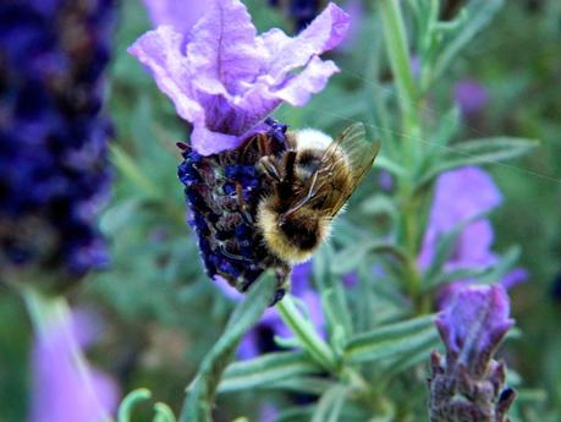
Question: Tell me how far into the scene the narrow grey-green leaf located at (226, 350) sits, measured from the camera.
(1) 0.114 meters (2) 0.177 meters (3) 0.073 meters
Answer: (2) 0.177 meters

Question: Find the true width of the purple petal located at (67, 379).
Answer: 0.008 meters

Question: What width must the gripper clear to close on the green leaf located at (478, 154)?
Answer: 0.003 meters

Question: What's the real length of the bumblebee, longest dimension?
(1) 0.016 meters (2) 0.027 meters (3) 0.045 meters
Answer: (1) 0.016 meters

